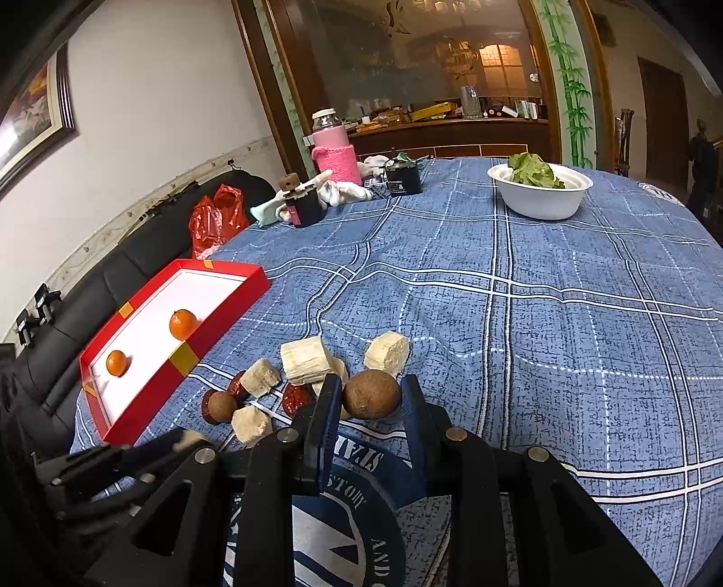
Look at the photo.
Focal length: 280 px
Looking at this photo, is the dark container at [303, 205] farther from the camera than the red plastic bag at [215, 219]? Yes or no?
No.
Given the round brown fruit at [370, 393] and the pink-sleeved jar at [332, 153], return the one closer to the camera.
The round brown fruit.
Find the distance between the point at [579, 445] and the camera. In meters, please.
~0.103 meters.
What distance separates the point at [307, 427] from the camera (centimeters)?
~8.3 centimeters.
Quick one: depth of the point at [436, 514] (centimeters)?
~10.2 centimeters.
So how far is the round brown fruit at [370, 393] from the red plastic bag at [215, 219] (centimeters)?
~99.2 centimeters.
